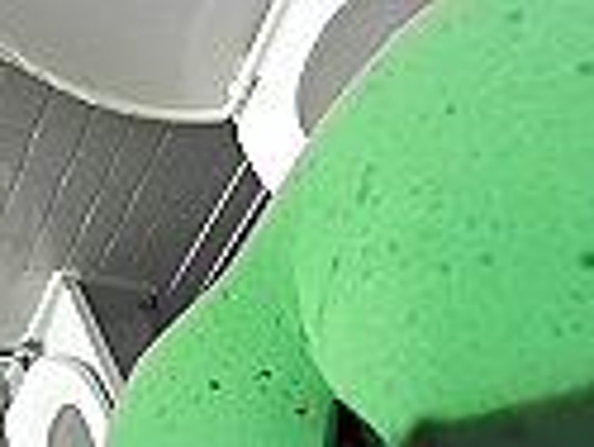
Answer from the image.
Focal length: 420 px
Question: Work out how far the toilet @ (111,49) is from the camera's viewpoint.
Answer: Its depth is about 50.2 cm.

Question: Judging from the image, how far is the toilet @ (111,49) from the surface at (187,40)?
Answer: roughly 10.0 cm

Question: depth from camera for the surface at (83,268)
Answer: It's about 96.0 cm away.

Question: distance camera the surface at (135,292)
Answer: 106.3 cm, roughly.

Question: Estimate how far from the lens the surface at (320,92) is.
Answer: The camera is 57.5 cm from the surface at (320,92).

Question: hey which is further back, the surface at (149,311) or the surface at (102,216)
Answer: That would be the surface at (149,311).

